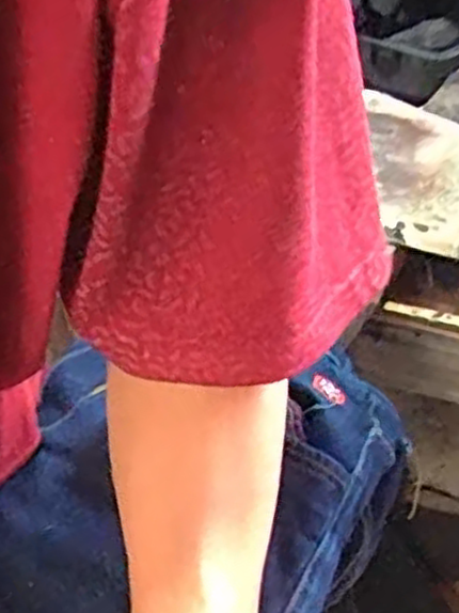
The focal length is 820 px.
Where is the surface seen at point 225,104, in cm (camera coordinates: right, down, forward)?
(0.0, -6.4, 29.0)

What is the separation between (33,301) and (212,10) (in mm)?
119

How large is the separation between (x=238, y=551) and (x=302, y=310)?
0.355 ft

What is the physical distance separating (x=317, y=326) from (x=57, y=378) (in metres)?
0.215

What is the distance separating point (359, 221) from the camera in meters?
0.344

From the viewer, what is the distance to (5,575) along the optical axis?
1.384 feet

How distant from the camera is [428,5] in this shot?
0.815 m

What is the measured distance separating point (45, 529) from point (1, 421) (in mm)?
62

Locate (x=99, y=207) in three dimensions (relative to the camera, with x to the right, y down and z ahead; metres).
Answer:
(-0.043, -0.032, 0.300)

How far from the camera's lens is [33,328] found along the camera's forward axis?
1.075 feet

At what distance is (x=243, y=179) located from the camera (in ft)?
0.993

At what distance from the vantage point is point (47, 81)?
0.862 feet

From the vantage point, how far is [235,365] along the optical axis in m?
0.338

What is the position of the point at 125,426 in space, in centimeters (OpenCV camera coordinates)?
(-4.5, 5.4, 36.7)

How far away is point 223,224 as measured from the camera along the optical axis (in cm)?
31.3

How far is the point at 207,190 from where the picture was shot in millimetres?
309
